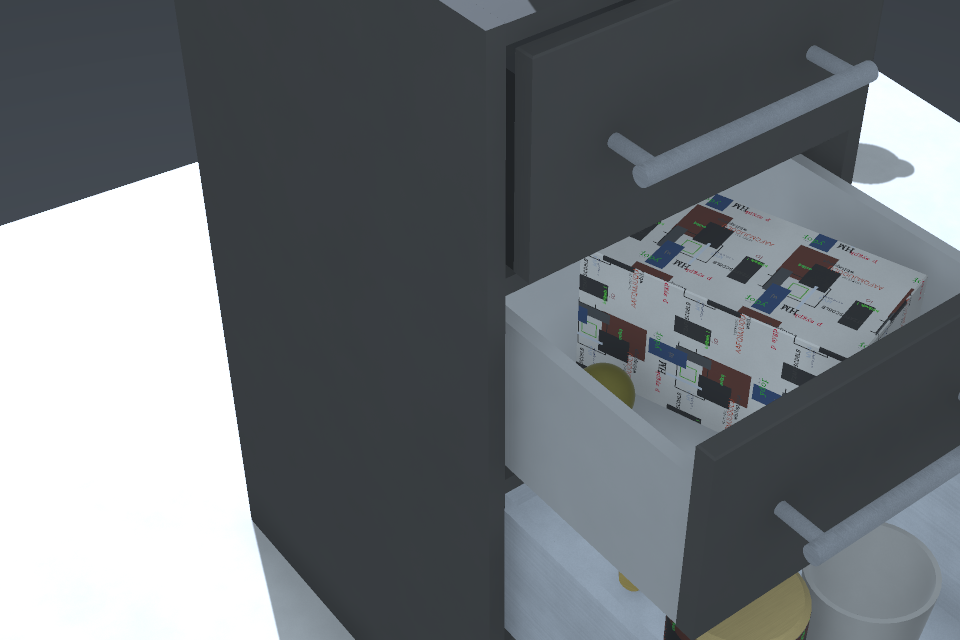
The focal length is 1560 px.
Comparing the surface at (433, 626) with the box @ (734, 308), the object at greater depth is the surface at (433, 626).
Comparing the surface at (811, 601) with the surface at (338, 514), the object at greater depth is the surface at (338, 514).
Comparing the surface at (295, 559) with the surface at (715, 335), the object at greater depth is the surface at (295, 559).
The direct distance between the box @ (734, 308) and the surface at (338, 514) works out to 35.3 centimetres.
